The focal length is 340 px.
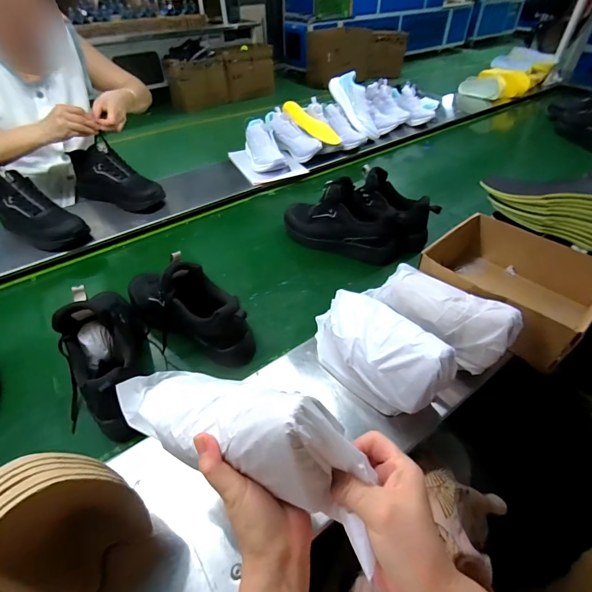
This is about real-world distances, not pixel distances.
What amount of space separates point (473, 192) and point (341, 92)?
0.558m

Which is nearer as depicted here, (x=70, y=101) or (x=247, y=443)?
(x=247, y=443)

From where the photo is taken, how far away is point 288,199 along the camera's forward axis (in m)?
0.966

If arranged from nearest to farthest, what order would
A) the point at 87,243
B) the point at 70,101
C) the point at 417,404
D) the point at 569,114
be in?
1. the point at 417,404
2. the point at 87,243
3. the point at 70,101
4. the point at 569,114

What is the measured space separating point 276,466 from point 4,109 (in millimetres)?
1069

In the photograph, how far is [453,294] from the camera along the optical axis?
0.524 metres

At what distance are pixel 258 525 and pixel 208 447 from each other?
2.77 inches

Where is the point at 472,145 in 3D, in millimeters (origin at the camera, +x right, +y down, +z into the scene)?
(807, -687, 1543)

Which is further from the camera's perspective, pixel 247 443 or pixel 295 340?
pixel 295 340

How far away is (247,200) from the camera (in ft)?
3.227

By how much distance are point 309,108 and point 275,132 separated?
0.161m

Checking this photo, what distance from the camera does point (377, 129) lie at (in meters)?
1.182

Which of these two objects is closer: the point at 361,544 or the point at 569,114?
the point at 361,544

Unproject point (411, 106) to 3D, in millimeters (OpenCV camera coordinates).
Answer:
(439, -720, 1283)

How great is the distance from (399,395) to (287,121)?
92.8 centimetres

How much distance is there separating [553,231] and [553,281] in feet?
0.325

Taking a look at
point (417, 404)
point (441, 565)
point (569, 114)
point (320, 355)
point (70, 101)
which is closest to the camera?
point (441, 565)

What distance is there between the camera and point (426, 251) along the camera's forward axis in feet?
2.017

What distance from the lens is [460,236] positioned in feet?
2.238

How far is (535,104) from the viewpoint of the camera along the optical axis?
1617 mm

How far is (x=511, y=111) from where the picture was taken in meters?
1.560

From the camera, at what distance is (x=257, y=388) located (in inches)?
12.57

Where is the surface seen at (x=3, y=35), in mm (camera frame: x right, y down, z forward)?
(-645, -576, 746)
